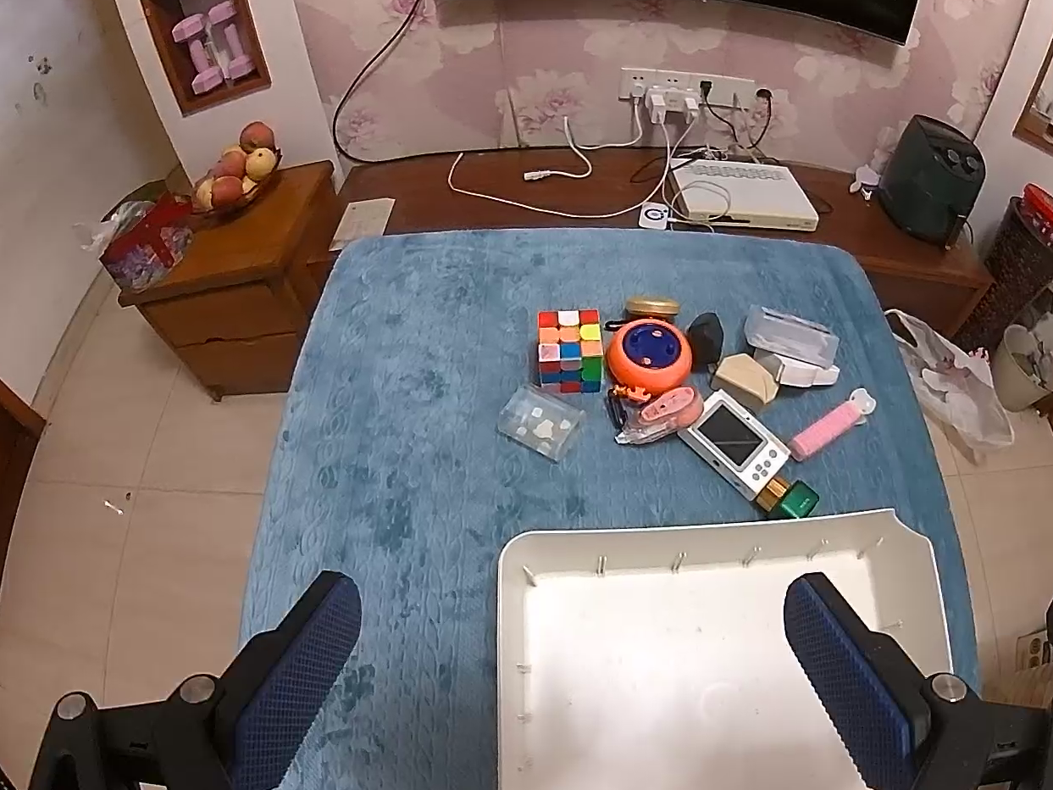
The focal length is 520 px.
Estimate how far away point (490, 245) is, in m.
0.575
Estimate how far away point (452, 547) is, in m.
0.406
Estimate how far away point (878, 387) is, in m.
0.478
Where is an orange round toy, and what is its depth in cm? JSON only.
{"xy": [648, 355], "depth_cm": 45.6}
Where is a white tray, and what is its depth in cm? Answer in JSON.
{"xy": [672, 753], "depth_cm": 32.4}
